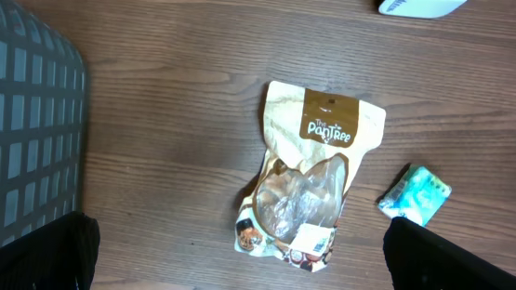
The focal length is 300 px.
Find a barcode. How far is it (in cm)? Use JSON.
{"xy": [320, 244], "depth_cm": 37.2}
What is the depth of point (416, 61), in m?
0.396
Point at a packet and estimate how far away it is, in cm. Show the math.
Pixel: (322, 126)
Edges: (289, 263), (329, 94)
Span in pixels = sqrt((329 - 289)**2 + (263 - 94)**2) = 174 px
Physical span ~ 21.3 cm
Distance from the camera = focal length * physical span / span in pixels = 300 * 21.3 / 174 = 36.7 cm
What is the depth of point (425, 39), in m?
0.396
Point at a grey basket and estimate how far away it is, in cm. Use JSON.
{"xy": [14, 76], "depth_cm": 22.4}
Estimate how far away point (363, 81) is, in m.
0.396
